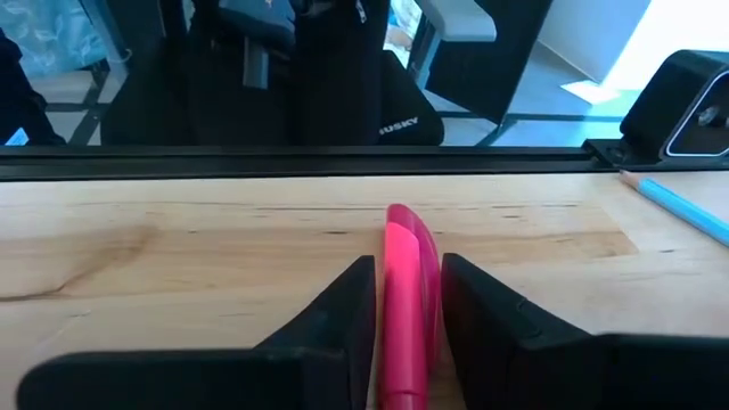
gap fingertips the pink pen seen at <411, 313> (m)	0.017
